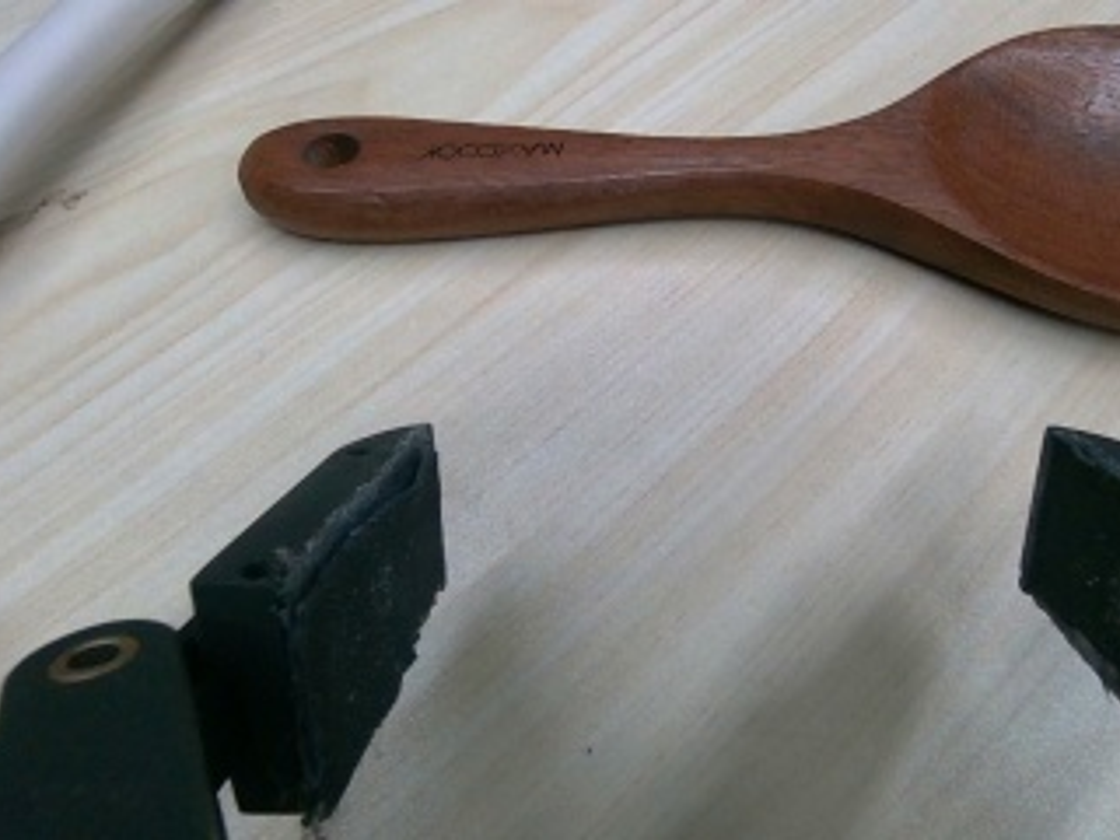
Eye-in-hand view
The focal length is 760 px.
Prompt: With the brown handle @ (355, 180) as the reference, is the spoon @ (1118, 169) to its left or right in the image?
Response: right

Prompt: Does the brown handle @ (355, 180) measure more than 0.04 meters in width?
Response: no

